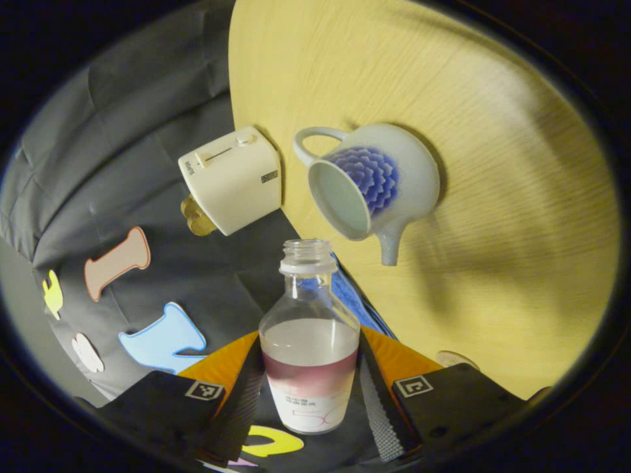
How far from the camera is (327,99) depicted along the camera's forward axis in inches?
6.66

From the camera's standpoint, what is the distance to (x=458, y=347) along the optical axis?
8.28 inches

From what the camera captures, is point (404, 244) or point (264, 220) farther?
point (264, 220)

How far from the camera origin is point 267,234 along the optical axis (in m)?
0.537

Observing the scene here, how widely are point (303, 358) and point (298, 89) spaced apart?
0.283 m

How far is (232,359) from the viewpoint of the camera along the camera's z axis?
9.3 centimetres

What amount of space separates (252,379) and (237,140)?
35.8cm

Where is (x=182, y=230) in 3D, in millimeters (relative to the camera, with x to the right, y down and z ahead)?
(-357, -19, 484)

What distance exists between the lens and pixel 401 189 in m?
0.115

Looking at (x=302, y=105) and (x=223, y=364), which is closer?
(x=223, y=364)

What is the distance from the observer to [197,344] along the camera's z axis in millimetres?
402

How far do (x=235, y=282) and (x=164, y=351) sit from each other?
31.5 centimetres

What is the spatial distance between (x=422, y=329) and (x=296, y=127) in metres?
0.394

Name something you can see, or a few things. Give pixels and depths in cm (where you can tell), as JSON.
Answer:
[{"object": "water bottle", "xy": [309, 342]}, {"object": "toaster", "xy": [231, 178], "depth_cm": 30.4}]

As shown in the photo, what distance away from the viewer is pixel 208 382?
0.215 feet

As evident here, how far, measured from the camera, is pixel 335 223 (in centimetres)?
16.2

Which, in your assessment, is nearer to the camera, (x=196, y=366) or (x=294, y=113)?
(x=196, y=366)

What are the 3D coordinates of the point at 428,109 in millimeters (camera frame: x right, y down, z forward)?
(81, -100, 105)
